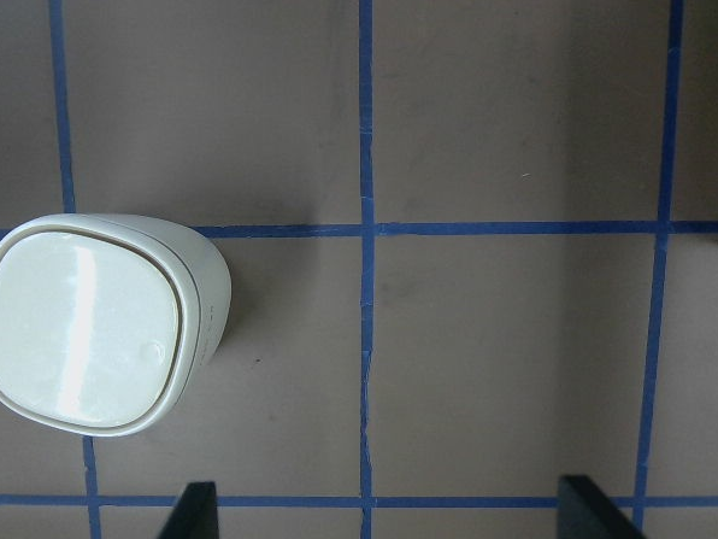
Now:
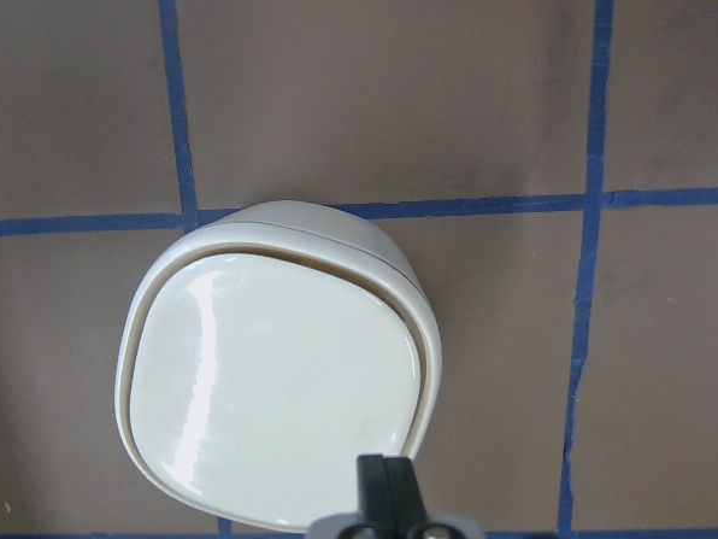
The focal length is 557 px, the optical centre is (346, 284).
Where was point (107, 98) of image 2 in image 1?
[15, 143]
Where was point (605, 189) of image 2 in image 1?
[376, 221]
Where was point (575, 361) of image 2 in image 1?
[364, 352]
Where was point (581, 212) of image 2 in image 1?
[360, 238]
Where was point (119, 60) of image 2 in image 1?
[26, 117]
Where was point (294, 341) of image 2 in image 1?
[91, 294]
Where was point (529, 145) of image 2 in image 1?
[319, 187]
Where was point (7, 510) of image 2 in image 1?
out of view
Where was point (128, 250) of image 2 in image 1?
hidden
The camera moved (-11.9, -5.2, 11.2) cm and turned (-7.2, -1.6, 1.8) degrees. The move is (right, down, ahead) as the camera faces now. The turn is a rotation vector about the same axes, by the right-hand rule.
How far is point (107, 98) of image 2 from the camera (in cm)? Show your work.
Match in image 1: (15, 143)
Lens distortion: small
With the camera's turn undone = (15, 143) rotated by (7.2, 1.6, -1.8) degrees = (18, 79)
Shift in x = 18 - 107 = -89 px
Pixels from centre = 18 - 346 = -328 px
Depth = (focal length * move right - pixels from centre * move ahead) / shift = (557 * (-11.9) - (-328) * 11.2) / (-89) = (-6628.3 - (-3673.6)) / (-89) = -2954.7 / (-89) = 33.2 cm
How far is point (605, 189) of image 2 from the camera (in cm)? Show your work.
Match in image 1: (376, 221)
Lens distortion: small
With the camera's turn undone = (376, 221) rotated by (7.2, 1.6, -1.8) degrees = (389, 147)
Shift in x = 389 - 605 = -216 px
Pixels from centre = 389 - 346 = 43 px
Depth = (focal length * move right - pixels from centre * move ahead) / shift = (557 * (-11.9) - 43 * 11.2) / (-216) = (-6628.3 - 481.6) / (-216) = -7109.9 / (-216) = 32.9 cm
